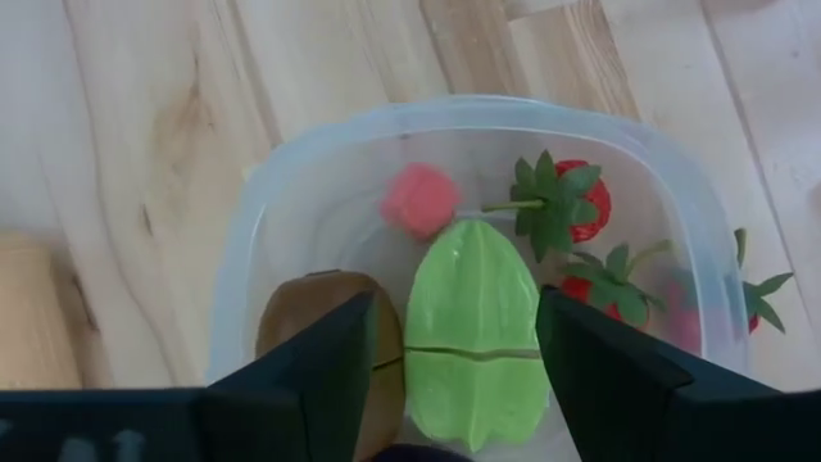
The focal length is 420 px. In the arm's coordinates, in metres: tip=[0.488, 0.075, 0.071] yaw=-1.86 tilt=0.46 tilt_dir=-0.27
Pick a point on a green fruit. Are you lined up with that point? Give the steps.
Green fruit: pixel (475, 367)
Going straight down, the gripper lands at: (446, 302)
Offset right in the image ≈ 0.009 m
Offset up in the image ≈ -0.020 m
Image right, in the arm's axes = (cos(yaw), sin(yaw)) = (cos(-1.86), sin(-1.86)) = (-0.285, -0.958)
Image up, in the arm's axes = (-sin(yaw), cos(yaw)) = (0.958, -0.285)
Move = offset right × image right + offset up × image up = 0.009 × (-0.285, -0.958) + (-0.020) × (0.958, -0.285) = (-0.022, -0.003) m
Goal = tip + move = (0.488, 0.075) + (-0.022, -0.003) = (0.466, 0.072) m
Distance to move = √((-0.022)² + (-0.003)²) = 0.022 m
Lined up (within 0.02 m)? 0.022 ≥ 0.02, so no
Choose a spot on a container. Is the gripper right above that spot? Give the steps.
Container: pixel (309, 229)
Going straight down, the gripper lands at: (446, 302)
Offset right in the image ≈ -0.056 m
Offset up in the image ≈ 0.029 m
Image right, in the arm's axes = (cos(yaw), sin(yaw)) = (cos(-1.86), sin(-1.86)) = (-0.285, -0.958)
Image up, in the arm's axes = (-sin(yaw), cos(yaw)) = (0.958, -0.285)
Move = offset right × image right + offset up × image up = -0.056 × (-0.285, -0.958) + 0.029 × (0.958, -0.285) = (0.044, 0.045) m
Goal = tip + move = (0.488, 0.075) + (0.044, 0.045) = (0.532, 0.120) m
Distance to move = √(0.044² + 0.045²) = 0.063 m
Lined up (within 0.02 m)? 0.063 ≥ 0.02, so no
